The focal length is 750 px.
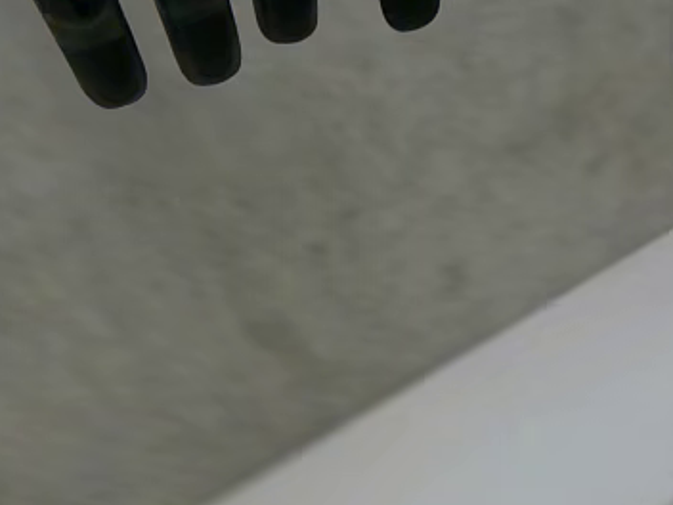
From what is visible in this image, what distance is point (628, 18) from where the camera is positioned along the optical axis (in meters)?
0.784

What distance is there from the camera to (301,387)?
0.657m

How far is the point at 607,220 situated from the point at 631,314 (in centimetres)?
16.5

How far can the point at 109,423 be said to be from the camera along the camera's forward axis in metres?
0.605

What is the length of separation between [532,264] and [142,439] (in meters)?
0.396

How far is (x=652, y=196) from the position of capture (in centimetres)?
79.4

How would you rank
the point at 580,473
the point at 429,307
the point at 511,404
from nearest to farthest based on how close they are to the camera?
the point at 580,473 < the point at 511,404 < the point at 429,307

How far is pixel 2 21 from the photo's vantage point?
1.909ft

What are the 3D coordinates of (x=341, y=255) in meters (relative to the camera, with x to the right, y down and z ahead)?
(0.006, 0.003, 0.671)

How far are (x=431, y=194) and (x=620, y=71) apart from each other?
0.878 feet

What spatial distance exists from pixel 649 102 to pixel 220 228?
48.6 cm

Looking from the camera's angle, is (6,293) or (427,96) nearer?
(6,293)

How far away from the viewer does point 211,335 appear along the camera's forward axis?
2.073 feet

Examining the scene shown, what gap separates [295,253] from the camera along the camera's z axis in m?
0.657

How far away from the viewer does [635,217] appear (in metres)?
0.786

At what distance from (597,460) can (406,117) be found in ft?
1.191

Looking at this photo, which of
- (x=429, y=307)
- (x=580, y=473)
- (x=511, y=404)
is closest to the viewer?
(x=580, y=473)

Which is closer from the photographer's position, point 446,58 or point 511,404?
point 511,404

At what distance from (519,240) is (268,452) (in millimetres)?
314

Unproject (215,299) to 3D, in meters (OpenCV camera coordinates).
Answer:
(-0.098, 0.039, 0.634)

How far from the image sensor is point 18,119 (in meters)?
0.585

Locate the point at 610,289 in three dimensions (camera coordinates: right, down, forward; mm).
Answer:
(269, 36, 710)
